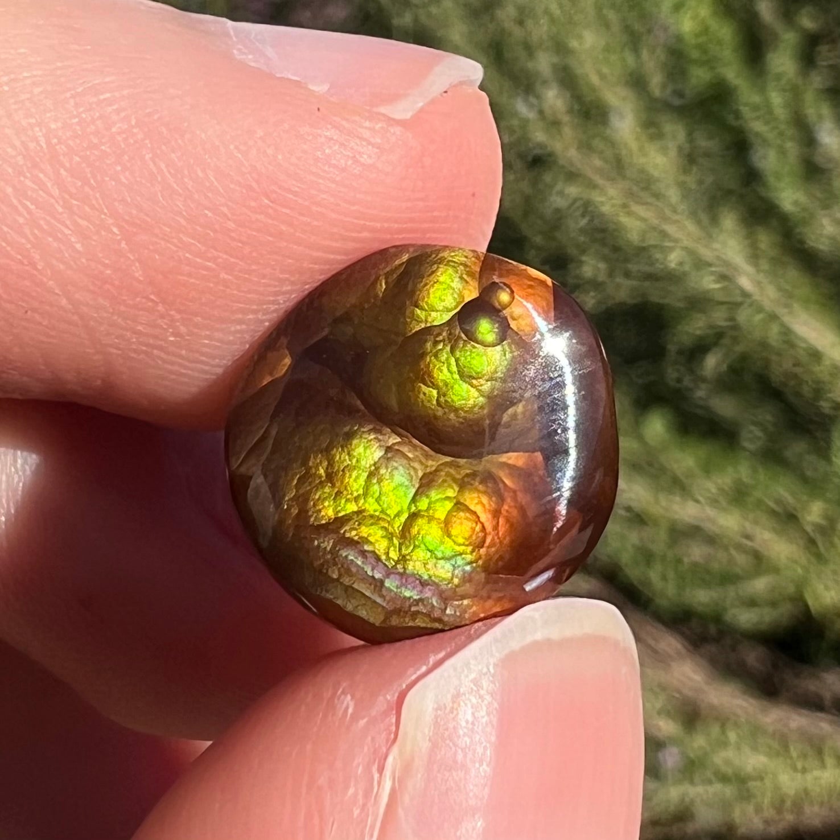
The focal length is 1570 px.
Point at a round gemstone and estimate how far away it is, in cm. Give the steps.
Location: (425, 444)
Edges: (280, 581), (573, 303)
Span in the image = √((573 - 280)² + (581 - 303)²) = 404 px
Real span ≈ 1.5 cm
Depth = focal length × real span / span in the image = 1570 × 1.5 / 404 = 5.8 cm
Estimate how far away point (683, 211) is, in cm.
8.4
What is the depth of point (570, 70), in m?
0.084
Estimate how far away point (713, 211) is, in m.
0.084
